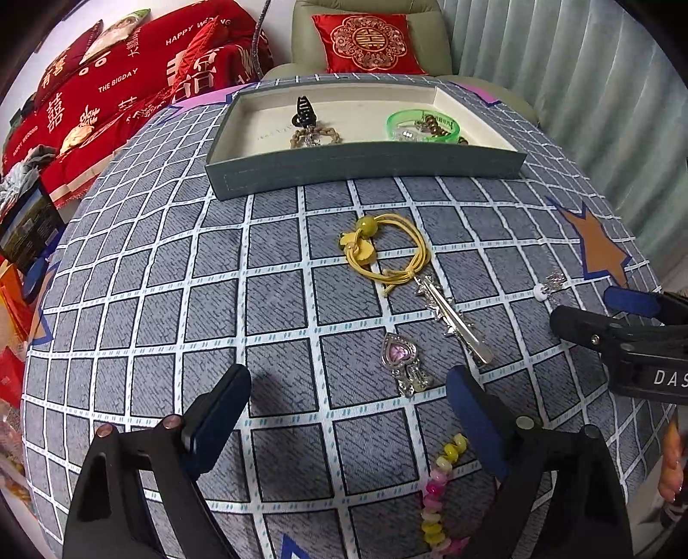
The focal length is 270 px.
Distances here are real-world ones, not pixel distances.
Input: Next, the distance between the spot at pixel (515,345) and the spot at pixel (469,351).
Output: It comes to 3.7 cm.
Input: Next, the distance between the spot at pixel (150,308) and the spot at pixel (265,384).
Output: It comes to 9.6 cm.
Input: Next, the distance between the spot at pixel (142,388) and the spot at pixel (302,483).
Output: It comes to 10.4 cm.
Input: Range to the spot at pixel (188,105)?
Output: Maybe 35.1 cm.
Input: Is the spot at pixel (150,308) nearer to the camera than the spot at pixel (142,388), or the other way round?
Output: Should be the spot at pixel (142,388).
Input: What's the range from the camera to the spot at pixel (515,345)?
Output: It's 13.3 cm away.
